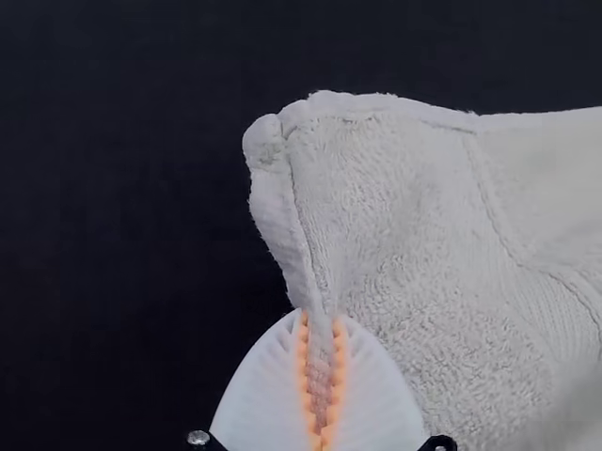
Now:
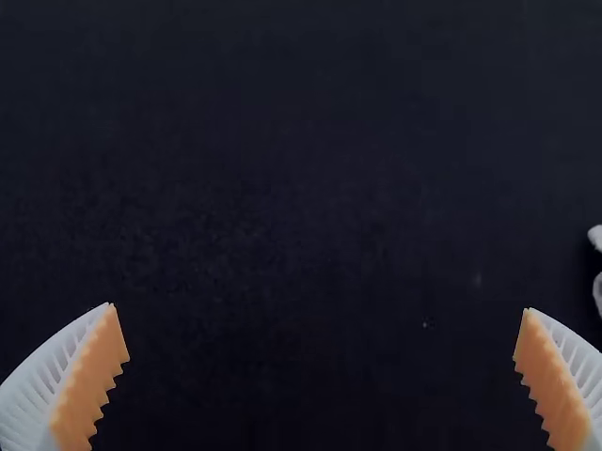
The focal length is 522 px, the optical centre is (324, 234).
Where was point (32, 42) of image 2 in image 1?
out of view
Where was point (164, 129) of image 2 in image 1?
[11, 293]
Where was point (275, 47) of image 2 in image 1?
[129, 113]
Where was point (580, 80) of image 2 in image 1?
[558, 49]
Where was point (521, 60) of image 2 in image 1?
[479, 39]
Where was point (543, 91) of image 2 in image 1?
[514, 83]
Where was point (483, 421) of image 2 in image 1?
out of view
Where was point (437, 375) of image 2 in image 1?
out of view
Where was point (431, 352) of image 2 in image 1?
out of view
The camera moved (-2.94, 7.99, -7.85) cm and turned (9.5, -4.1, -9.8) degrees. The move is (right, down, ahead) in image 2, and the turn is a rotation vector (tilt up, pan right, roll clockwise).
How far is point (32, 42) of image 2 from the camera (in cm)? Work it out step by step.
Match in image 1: out of view, so can't triangulate
Depth ≈ 25.3 cm
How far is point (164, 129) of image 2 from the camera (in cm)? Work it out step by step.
Match in image 1: (11, 293)
Lens distortion: too large to triangulate
Depth ≈ 23.7 cm
